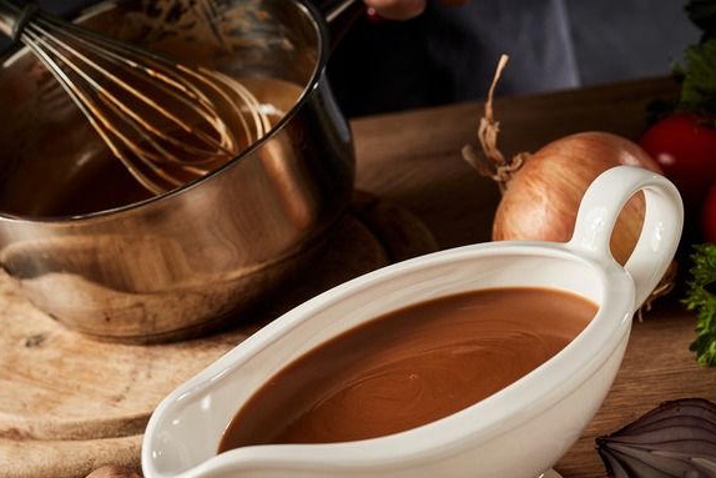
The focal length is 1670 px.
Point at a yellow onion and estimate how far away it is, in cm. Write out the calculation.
Pixel: (555, 181)
Edges: (463, 156), (643, 204)
Span in the image = √((643 − 463)² + (204 − 156)²) = 186 px
Actual span ≈ 9.1 cm
Depth = focal length × actual span ÷ span in the image = 1670 × 9.1 ÷ 186 = 81.7 cm
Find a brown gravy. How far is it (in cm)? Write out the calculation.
Pixel: (411, 366)
Edges: (220, 444), (594, 306)
Span in the image = √((594 − 220)² + (444 − 306)²) = 399 px
Actual span ≈ 16.2 cm
Depth = focal length × actual span ÷ span in the image = 1670 × 16.2 ÷ 399 = 67.8 cm
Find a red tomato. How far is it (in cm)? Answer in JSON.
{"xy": [699, 151], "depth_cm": 88.9}
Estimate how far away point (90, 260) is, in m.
0.816
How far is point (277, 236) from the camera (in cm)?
84.0
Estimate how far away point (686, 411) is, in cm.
66.8
